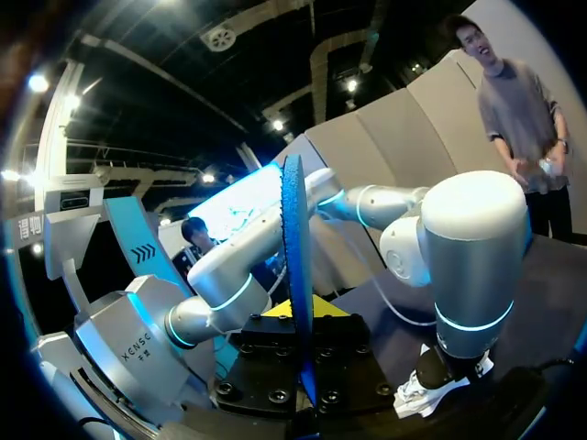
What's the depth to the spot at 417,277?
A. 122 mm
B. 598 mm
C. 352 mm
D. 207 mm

D.

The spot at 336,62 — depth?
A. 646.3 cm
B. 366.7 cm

B.

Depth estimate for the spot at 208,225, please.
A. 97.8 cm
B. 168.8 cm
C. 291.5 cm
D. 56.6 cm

B.

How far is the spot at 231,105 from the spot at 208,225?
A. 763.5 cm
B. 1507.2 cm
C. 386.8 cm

C.

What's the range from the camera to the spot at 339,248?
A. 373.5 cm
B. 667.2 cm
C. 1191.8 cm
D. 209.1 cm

D.

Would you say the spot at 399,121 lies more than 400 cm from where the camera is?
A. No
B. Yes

A.

